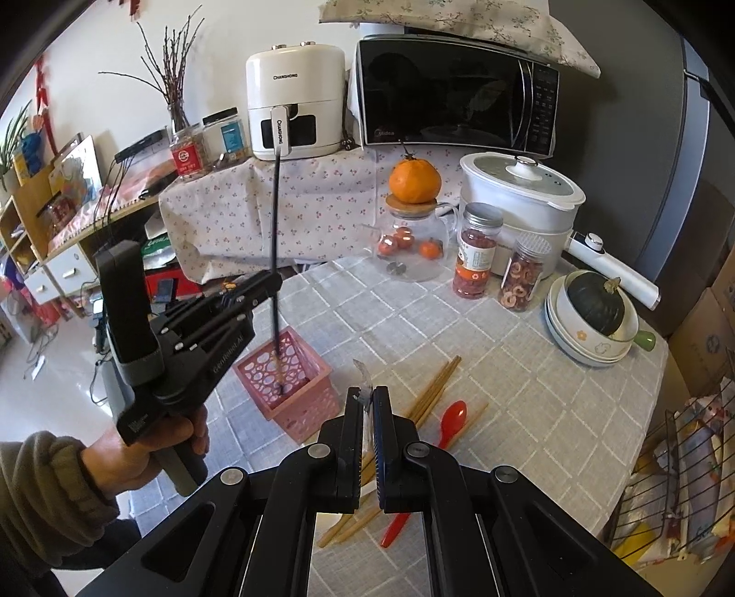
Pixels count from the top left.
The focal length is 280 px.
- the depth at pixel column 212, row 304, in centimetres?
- Pixel column 212, row 304 sits about 21.9 centimetres away.
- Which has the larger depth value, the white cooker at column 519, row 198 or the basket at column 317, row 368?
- The white cooker.
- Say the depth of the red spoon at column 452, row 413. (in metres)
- Around 0.307 metres.
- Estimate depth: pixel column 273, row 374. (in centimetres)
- About 29.6 centimetres from the camera.
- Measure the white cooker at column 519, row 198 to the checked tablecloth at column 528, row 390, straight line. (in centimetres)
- Just about 27.2 centimetres.
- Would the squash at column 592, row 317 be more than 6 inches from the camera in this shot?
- yes
